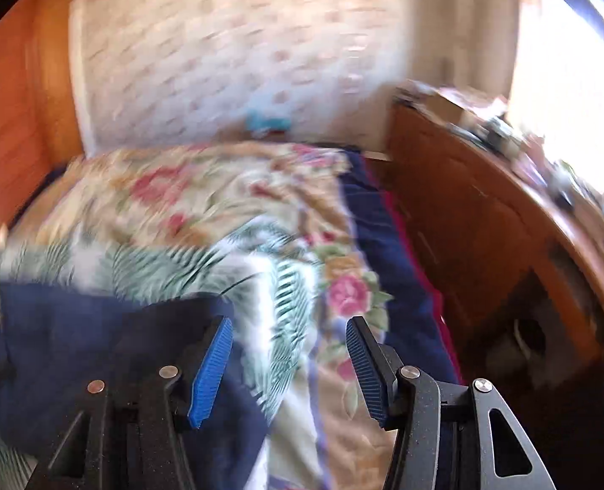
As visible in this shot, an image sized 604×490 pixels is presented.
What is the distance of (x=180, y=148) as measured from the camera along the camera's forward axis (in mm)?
1091

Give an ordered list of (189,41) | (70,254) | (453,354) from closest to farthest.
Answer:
(70,254), (453,354), (189,41)

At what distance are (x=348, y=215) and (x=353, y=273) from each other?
9.23 inches

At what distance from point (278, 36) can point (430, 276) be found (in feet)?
5.734

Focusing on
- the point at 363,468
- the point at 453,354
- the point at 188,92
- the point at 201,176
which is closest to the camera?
the point at 363,468

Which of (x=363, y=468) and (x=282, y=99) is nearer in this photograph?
(x=363, y=468)

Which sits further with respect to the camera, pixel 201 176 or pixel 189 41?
pixel 189 41

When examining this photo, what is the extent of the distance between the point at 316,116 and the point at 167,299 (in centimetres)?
179.7

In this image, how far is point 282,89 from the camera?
1.578 meters

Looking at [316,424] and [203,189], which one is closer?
[316,424]

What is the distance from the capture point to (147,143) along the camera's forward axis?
5.511 ft

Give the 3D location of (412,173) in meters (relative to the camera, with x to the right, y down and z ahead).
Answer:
(0.682, -0.444, 1.488)

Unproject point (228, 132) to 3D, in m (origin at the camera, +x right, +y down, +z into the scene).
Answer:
(-0.518, -0.819, 1.740)

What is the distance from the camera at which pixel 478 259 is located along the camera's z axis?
0.966m

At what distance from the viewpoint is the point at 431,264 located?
4.353 ft

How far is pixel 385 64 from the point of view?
1475 millimetres

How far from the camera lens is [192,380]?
2.69 inches

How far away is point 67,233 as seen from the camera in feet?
1.998

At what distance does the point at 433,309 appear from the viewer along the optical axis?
57.4 cm

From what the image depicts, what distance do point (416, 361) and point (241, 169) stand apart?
0.866 metres

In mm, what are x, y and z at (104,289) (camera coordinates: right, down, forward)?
(-195, 42, 207)

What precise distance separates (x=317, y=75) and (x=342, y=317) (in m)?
1.631

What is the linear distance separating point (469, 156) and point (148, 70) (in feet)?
6.669
